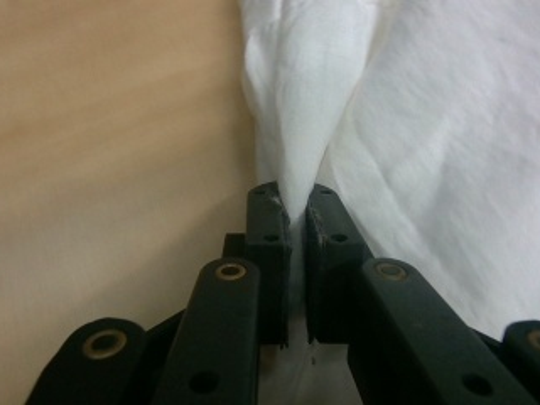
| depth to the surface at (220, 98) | 13.0 cm |
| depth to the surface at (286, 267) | 7.8 cm |
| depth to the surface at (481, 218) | 10.2 cm |
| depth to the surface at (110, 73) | 12.9 cm |
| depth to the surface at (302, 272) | 8.9 cm |
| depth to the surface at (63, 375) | 5.2 cm |
